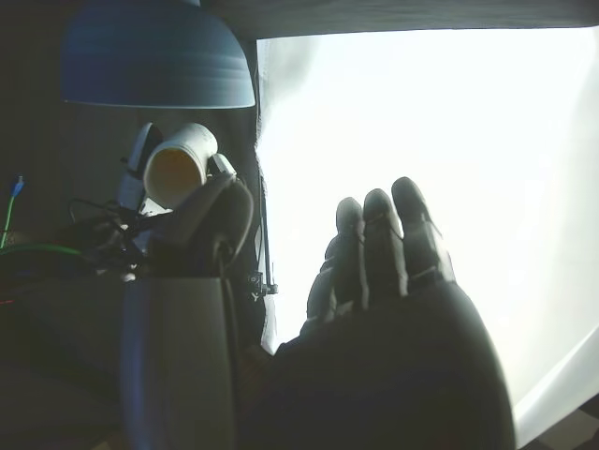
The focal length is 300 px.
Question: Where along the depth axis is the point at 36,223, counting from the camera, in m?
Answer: approx. 0.544 m

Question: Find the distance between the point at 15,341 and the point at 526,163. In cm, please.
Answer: approx. 92.3 cm

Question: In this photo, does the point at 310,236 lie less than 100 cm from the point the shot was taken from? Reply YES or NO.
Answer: YES

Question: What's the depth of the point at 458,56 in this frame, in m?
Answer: approx. 0.290 m

